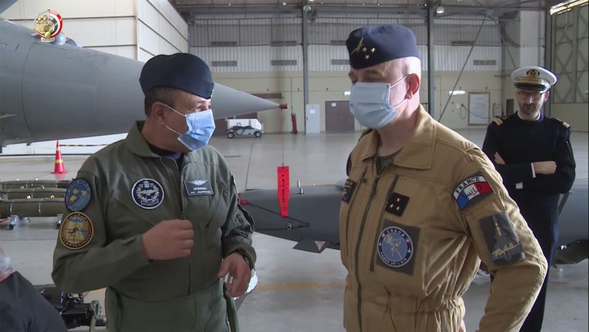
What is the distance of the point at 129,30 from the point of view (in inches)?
440

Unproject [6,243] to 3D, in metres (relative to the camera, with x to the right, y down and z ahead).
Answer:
(-3.81, 1.02, 5.71)

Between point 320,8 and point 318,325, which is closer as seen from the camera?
point 318,325

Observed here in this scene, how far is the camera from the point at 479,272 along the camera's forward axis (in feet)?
14.6

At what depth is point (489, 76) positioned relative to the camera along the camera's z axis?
28250mm

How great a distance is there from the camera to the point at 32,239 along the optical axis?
5.89 metres

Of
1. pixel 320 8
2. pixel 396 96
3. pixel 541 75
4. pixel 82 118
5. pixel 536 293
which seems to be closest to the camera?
pixel 536 293

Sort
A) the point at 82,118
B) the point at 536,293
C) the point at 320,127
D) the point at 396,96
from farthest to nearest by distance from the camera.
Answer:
the point at 320,127
the point at 82,118
the point at 396,96
the point at 536,293

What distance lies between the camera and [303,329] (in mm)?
3404

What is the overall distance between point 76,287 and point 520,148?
2824mm

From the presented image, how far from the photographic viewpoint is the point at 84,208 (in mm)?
1354

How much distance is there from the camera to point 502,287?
1178 mm

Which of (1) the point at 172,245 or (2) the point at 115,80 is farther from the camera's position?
(2) the point at 115,80

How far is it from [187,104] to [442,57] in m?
27.3

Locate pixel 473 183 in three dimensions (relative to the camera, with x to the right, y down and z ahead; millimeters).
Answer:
(490, 48, 1186)

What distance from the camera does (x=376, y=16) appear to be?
24875mm

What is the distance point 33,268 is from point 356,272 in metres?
4.62

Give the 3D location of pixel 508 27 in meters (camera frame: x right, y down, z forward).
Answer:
(8.33, -5.39, 16.83)

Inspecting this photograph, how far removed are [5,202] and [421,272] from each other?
6.83 m

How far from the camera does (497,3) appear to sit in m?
9.80

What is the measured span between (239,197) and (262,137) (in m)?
20.1

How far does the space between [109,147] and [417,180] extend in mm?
1047

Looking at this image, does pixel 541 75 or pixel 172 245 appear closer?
pixel 172 245
